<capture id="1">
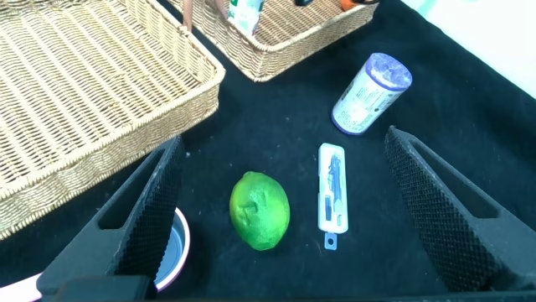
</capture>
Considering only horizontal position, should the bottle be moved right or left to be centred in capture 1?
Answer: left
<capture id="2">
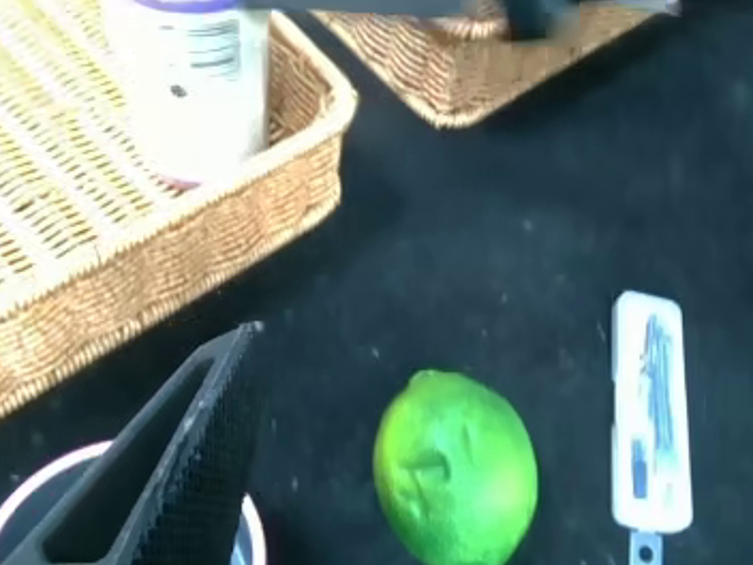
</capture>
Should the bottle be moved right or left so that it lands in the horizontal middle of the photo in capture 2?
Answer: right
